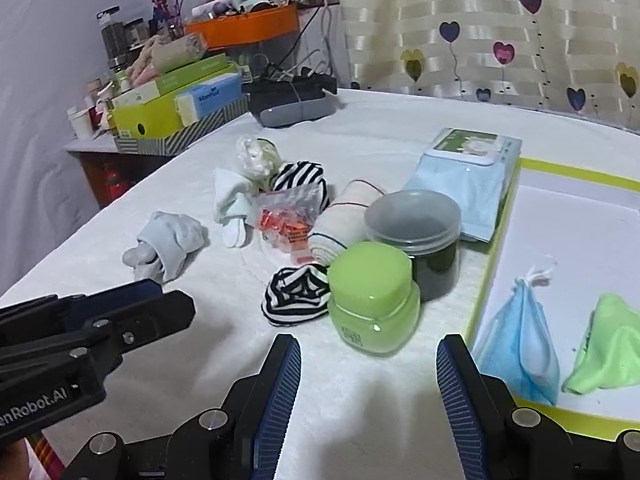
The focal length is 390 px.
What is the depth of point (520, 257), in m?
0.305
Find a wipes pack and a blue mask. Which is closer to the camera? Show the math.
Wipes pack: at (466, 179), depth ≈ 30.5 cm
Blue mask: at (521, 351), depth ≈ 20.2 cm
Comparison: 20.2 < 30.5
Closer: blue mask
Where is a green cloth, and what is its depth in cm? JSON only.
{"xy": [616, 354], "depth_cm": 19.2}
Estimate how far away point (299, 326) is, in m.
0.276
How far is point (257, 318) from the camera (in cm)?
28.6
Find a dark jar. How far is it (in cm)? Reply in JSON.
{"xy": [416, 241], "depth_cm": 24.8}
